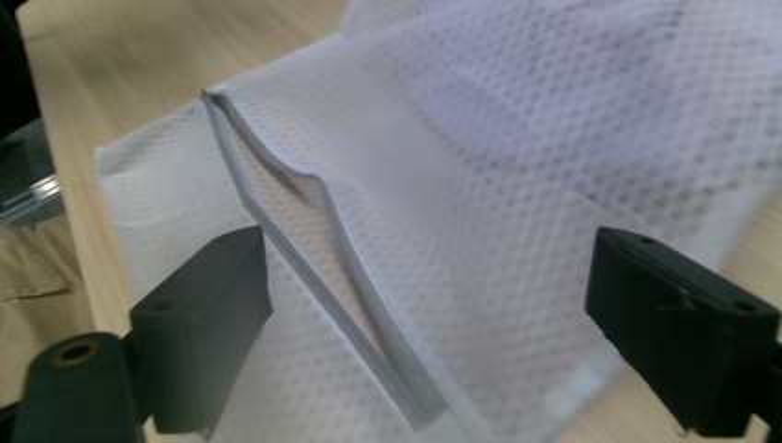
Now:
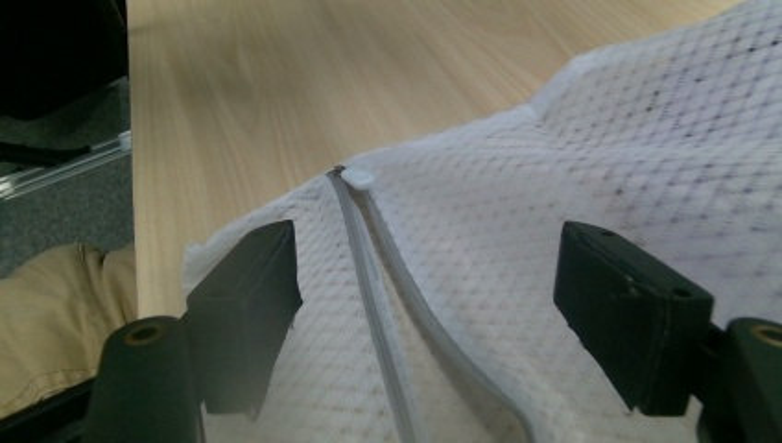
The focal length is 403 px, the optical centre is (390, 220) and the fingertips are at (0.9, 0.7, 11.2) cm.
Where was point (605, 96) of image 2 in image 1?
[378, 13]
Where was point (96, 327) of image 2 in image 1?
[37, 262]
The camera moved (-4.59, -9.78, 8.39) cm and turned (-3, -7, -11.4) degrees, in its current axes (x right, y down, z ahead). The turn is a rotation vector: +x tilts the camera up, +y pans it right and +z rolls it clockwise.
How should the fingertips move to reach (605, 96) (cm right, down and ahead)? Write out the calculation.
Match in image 1: (378, 13)
Lens distortion: small
Without the rotation = (378, 13) rotated by (3, 7, 11.4) degrees = (472, -10)
Disparity in x = 472 - 605 = -133 px
Pixels from centre = 472 - 390 = 82 px
Depth = (focal length * move right - pixels from centre * move ahead) / disparity = (403 * (-4.59) - 82 * 8.39) / (-133) = (-1849.77 - 687.98) / (-133) = -2537.75 / (-133) = 19.1 cm
Right of the camera = (x - centre x) * depth / focal length = (605 - 390) * 19.1 / 403 = 10.2 cm
Down from the camera = (y - centre y) * depth / focal length = (96 - 220) * 19.1 / 403 = -5.9 cm
Offset = (right, down, depth) - fingertips = (10.2, -5.9, 19.1) - (0.9, 0.7, 11.2) = (9.3, -6.6, 7.9) cm
Between the fingers? no
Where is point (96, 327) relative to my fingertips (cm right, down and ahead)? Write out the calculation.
Match in image 1: (37, 262)
Lens distortion: small
Without the rotation = (37, 262) rotated by (3, 7, 11.4) degrees = (116, 179)
Disparity in y = 179 - 327 = -148 px
Pixels from centre = 179 - 220 = -41 px
Depth = (focal length * move down - pixels from centre * move ahead) / disparity = (403 * (-9.78) - (-41) * 8.39) / (-148) = (-3941.34 - (-343.99)) / (-148) = -3597.35 / (-148) = 24.3 cm
Right of the camera ≈ -17.9 cm
Down from the camera ≈ 6.5 cm
Offset = (right, down, depth) - fingertips = (-17.9, 6.5, 24.3) - (0.9, 0.7, 11.2) = (-18.8, 5.8, 13.1) cm
Between the fingers? no
